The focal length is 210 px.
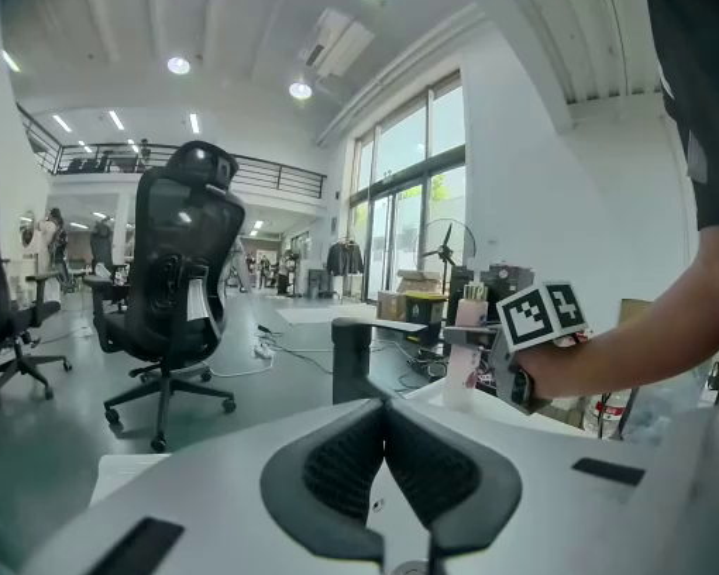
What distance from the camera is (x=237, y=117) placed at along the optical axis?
4.871m

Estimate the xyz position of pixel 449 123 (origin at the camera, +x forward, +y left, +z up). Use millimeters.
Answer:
(3133, -1548, 3023)

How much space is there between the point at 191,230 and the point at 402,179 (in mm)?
4188

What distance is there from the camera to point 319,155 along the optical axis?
6.496 m

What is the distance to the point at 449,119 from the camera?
10.294ft

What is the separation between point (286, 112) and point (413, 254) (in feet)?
19.799

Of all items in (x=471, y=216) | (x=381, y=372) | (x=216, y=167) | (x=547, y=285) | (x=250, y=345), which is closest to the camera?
(x=547, y=285)

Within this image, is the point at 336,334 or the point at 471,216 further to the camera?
the point at 471,216

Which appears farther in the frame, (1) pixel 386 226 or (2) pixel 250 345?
(1) pixel 386 226

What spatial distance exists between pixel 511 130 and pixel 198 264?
3.358m

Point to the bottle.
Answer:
(464, 350)

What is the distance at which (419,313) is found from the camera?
2.330 metres

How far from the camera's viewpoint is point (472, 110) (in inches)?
92.86

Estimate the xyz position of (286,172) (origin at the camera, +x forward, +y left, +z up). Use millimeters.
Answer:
(6071, 2276, 3532)

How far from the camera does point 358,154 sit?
5858mm

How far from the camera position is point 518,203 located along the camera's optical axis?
6.530ft

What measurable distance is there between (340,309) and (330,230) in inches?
117.35

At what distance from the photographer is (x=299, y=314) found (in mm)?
3523
